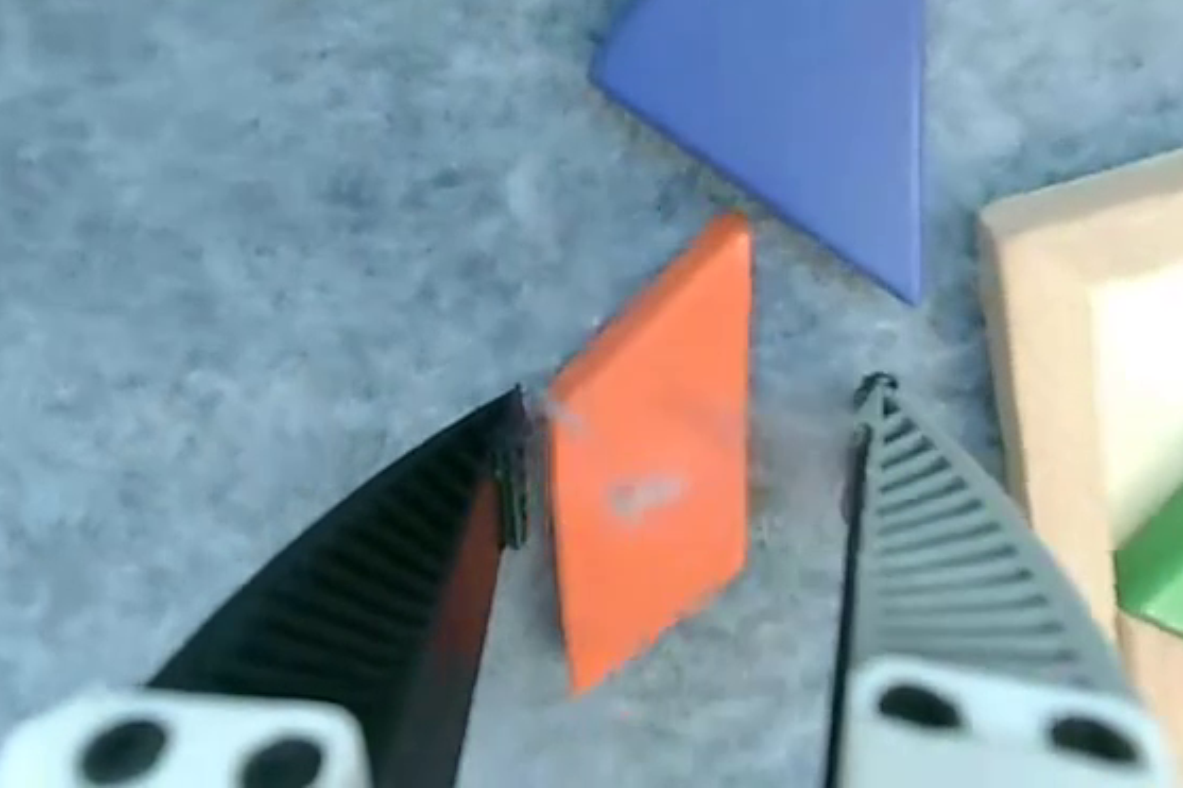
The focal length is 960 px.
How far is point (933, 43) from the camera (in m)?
0.104
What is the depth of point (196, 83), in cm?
10.6
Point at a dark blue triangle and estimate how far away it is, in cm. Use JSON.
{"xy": [767, 45], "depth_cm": 9.5}
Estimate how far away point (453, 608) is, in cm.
9.6
